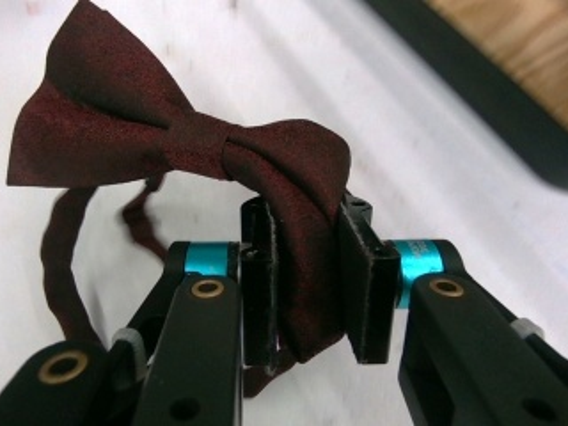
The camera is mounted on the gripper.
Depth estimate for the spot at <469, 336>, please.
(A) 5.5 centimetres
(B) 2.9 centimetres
A
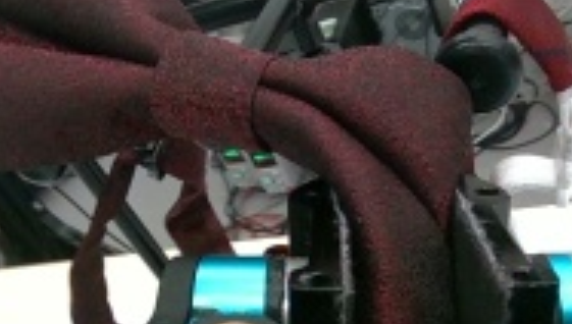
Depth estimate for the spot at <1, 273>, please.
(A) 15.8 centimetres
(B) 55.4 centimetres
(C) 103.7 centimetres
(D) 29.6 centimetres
B
